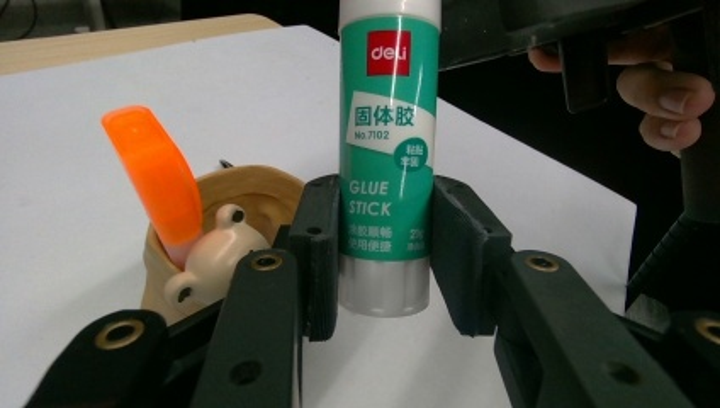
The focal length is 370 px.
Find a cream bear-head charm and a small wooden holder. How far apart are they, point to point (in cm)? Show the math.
Cream bear-head charm: pixel (201, 284), depth ≈ 11.2 cm
Small wooden holder: pixel (255, 187), depth ≈ 18.8 cm
Difference in the image plane ≈ 3.3 cm
Depth difference = 18.8 - 11.2 = 7.6 cm
Straight-line distance = √(difference in the image plane² + depth difference²) = √(3.3² + 7.6²) = 8.3 cm
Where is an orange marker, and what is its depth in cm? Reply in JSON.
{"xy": [148, 152], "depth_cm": 9.9}
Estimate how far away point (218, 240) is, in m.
0.116
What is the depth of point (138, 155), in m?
0.098
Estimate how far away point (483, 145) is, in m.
0.426
